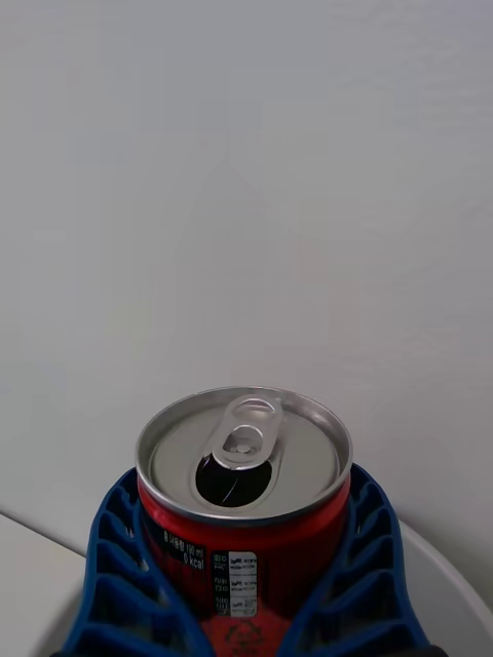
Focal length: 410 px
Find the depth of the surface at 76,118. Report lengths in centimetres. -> 20.9 centimetres
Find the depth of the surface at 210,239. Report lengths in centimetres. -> 20.6 centimetres
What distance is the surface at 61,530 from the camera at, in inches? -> 18.7 inches
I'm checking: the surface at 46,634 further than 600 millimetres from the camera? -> No
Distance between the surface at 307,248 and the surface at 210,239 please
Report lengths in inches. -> 2.0 inches
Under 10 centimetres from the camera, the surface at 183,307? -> No
